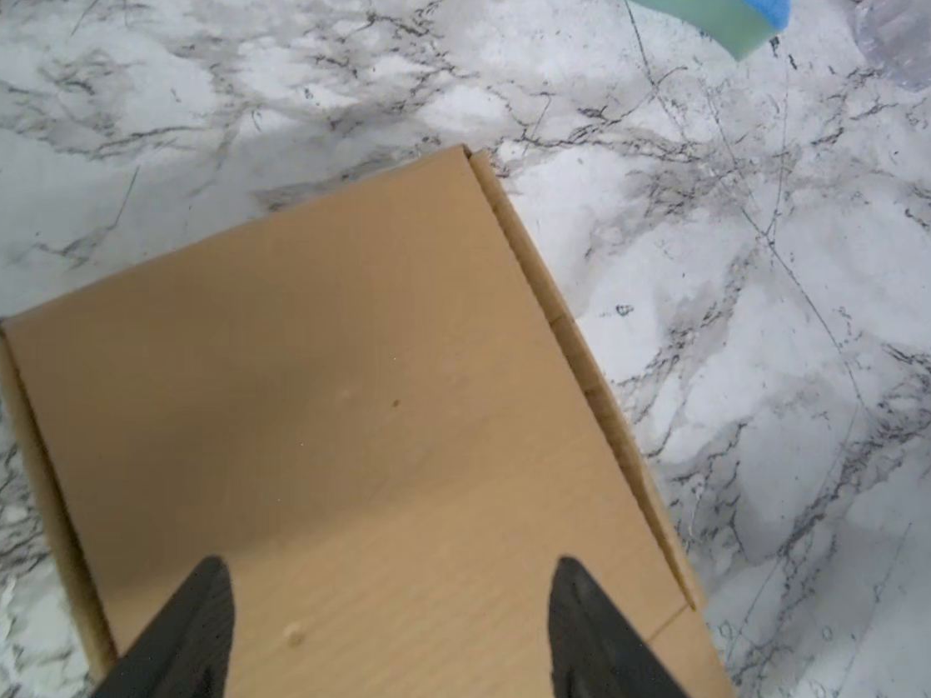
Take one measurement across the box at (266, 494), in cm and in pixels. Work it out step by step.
Actual size ≈ 17.2 cm
Endpoints: (44, 522), (635, 449)
Size in the image = √((635 − 44)² + (522 − 449)²) = 595 px
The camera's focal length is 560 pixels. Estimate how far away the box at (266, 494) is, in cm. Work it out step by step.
Distance from the camera = focal length × actual size ÷ size in the image = 560 × 17.2 ÷ 595 = 16.2 cm
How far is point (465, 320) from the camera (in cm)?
18.0
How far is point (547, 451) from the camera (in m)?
0.174
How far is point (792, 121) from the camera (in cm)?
31.4
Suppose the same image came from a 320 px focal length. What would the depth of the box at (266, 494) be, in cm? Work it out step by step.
Distance from the camera = focal length × actual size ÷ size in the image = 320 × 17.2 ÷ 595 = 9.3 cm
